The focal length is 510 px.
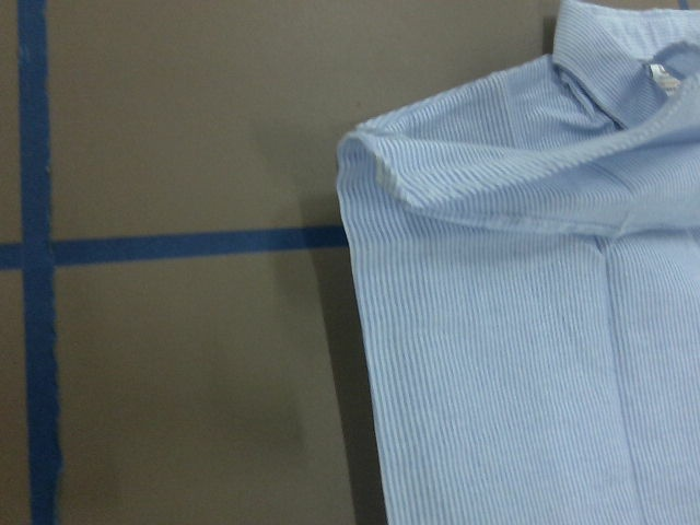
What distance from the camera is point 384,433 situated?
7.84 inches

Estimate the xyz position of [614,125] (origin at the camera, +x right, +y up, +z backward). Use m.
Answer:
(0.143, 0.076, -0.275)

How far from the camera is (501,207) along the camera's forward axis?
22.3 centimetres

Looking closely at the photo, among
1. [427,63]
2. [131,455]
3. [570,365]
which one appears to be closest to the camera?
[131,455]

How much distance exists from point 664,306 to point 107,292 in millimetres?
252

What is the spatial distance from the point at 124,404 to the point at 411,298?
115 mm

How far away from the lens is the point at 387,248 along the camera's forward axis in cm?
21.2

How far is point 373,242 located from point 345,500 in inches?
4.04

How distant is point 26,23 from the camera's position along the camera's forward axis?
192mm

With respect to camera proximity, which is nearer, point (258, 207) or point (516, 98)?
point (258, 207)

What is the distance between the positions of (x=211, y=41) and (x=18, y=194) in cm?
9.9

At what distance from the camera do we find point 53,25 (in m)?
0.20

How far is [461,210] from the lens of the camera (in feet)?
0.71

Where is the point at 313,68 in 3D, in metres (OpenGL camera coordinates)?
(-0.017, 0.090, -0.233)

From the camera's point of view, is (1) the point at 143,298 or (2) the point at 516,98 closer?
(1) the point at 143,298

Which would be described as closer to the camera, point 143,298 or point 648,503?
point 143,298

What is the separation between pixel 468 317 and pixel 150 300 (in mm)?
129

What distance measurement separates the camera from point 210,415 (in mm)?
187

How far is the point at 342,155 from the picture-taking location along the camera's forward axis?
21.5cm

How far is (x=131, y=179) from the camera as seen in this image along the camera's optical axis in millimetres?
195

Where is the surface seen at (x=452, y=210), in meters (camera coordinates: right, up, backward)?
(0.043, 0.023, -0.214)

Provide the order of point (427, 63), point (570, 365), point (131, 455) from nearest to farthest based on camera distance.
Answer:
point (131, 455) → point (570, 365) → point (427, 63)

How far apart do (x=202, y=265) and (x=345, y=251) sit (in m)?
0.06
